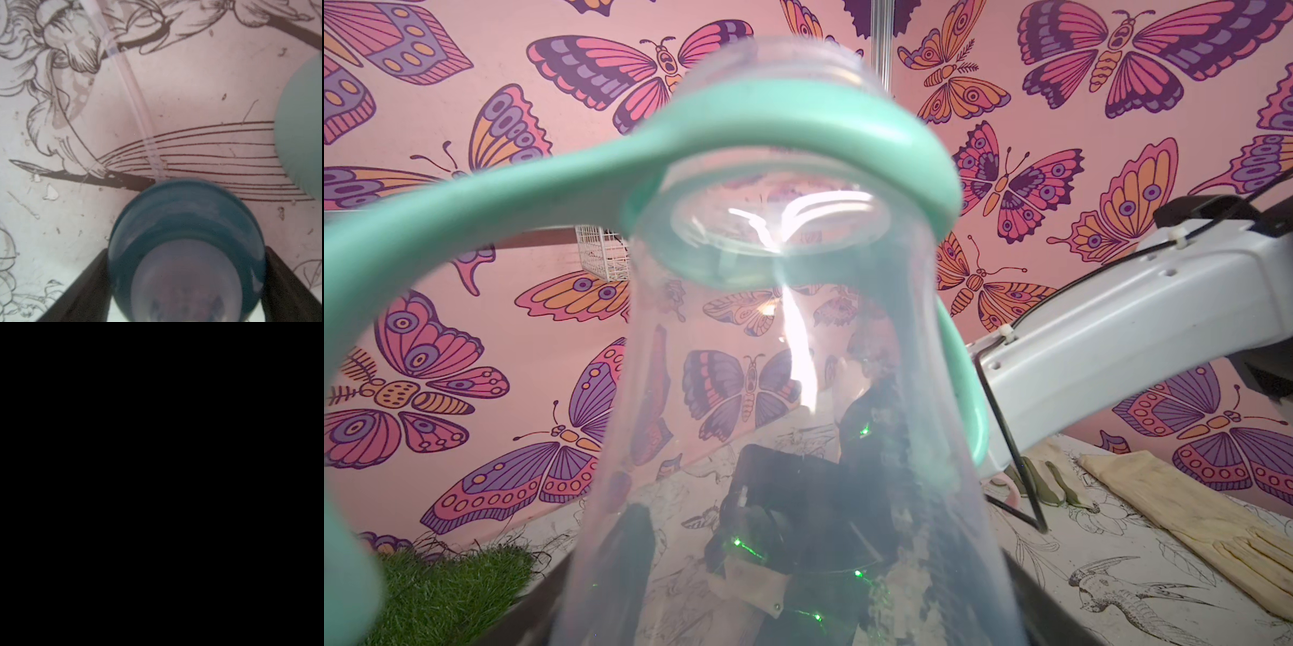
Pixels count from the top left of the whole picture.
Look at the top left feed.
Give the sideways, vertical and forward/back distances from the fingertips to the teal nipple collar at (184, 217). Use cm. Answer: left 0.1 centimeters; up 3.5 centimeters; back 0.9 centimeters
